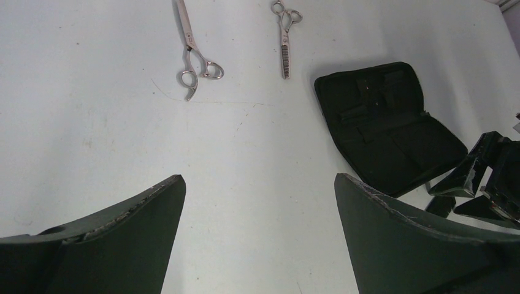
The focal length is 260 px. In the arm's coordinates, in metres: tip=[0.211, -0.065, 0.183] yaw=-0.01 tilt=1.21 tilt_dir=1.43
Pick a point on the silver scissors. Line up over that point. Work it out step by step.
Silver scissors: pixel (192, 47)
Where the gripper would land: (212, 209)
Error right in the image ≈ -0.040 m
Error up in the image ≈ 0.218 m
Image right, in the arm's axes = (cos(yaw), sin(yaw)) = (cos(-0.01), sin(-0.01)) = (1.000, -0.010)
Image up, in the arm's axes = (-sin(yaw), cos(yaw)) = (0.010, 1.000)
Move = error right · image right + error up · image up = -0.040 · (1.000, -0.010) + 0.218 · (0.010, 1.000) = (-0.038, 0.218) m
Goal = tip + move = (0.211, -0.065) + (-0.038, 0.218) = (0.173, 0.153) m
Length of the move = √((-0.038)² + 0.218²) = 0.221 m
Already lined up (within 0.02 m)? 0.221 ≥ 0.02, so no
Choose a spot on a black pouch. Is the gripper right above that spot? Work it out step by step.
Black pouch: pixel (398, 146)
Where the gripper would land: (212, 209)
Error right in the image ≈ 0.285 m
Error up in the image ≈ 0.102 m
Image right, in the arm's axes = (cos(yaw), sin(yaw)) = (cos(-0.01), sin(-0.01)) = (1.000, -0.010)
Image up, in the arm's axes = (-sin(yaw), cos(yaw)) = (0.010, 1.000)
Move = error right · image right + error up · image up = 0.285 · (1.000, -0.010) + 0.102 · (0.010, 1.000) = (0.286, 0.099) m
Goal = tip + move = (0.211, -0.065) + (0.286, 0.099) = (0.497, 0.034) m
Length of the move = √(0.286² + 0.099²) = 0.303 m
Lined up (within 0.02 m)? 0.303 ≥ 0.02, so no
